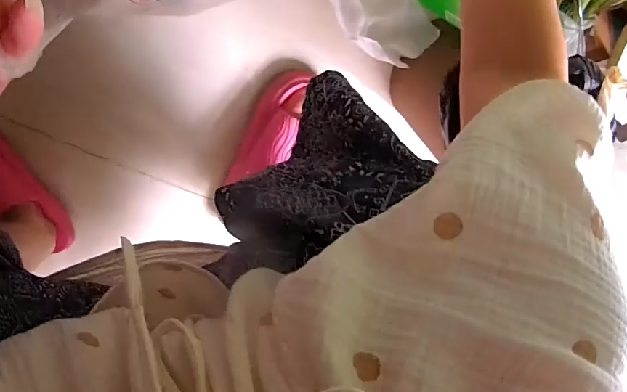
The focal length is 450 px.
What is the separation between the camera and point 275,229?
0.283m

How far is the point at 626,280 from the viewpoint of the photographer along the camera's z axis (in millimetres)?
434

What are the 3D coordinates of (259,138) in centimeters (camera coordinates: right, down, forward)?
(-7.5, -7.9, 61.2)

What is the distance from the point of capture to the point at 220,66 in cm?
52.3

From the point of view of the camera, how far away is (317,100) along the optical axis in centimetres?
35.2

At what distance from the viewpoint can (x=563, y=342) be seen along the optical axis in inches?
6.36

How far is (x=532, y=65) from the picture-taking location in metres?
0.287

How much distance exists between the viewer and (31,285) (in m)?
0.292

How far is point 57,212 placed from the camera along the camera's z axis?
53.9cm

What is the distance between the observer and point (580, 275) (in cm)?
18.5
